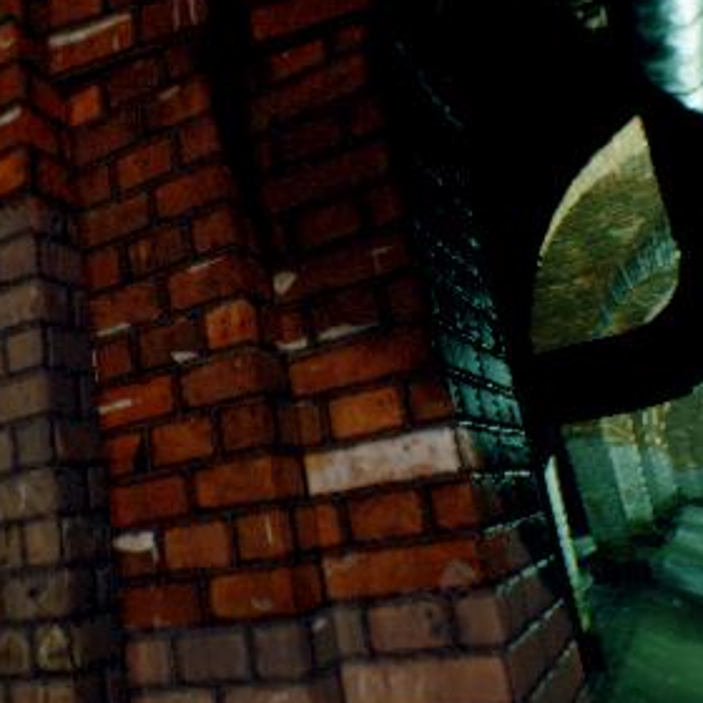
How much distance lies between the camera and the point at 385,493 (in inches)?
57.8

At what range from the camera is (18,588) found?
4.73 feet

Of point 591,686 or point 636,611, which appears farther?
point 636,611

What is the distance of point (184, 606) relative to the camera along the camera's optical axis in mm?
1412

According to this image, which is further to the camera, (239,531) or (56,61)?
(56,61)

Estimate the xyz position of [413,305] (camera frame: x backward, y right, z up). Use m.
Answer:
(-1.49, 0.10, 0.09)

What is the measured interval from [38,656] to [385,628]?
626mm

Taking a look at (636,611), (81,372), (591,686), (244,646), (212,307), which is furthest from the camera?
(636,611)

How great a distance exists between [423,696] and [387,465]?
39 cm

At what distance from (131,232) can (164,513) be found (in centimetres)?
56

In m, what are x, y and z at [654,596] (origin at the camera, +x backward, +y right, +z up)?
(-9.33, 3.15, -2.61)

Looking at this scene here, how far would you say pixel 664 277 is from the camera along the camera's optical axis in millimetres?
14230

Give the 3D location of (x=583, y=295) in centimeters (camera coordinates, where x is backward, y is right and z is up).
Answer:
(-1084, 287, 74)

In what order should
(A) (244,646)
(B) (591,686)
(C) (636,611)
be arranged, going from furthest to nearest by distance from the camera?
(C) (636,611) > (B) (591,686) > (A) (244,646)

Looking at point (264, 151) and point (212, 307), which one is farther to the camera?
point (264, 151)

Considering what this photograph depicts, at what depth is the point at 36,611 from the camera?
142cm

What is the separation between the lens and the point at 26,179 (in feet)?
5.02

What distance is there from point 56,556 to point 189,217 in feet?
2.23

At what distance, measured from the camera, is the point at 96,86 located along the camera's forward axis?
1.64 metres

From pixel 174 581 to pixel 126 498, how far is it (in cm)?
18

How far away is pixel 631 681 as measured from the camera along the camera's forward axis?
18.8 ft

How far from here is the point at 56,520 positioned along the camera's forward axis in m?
1.43

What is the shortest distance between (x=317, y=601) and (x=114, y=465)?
1.50ft
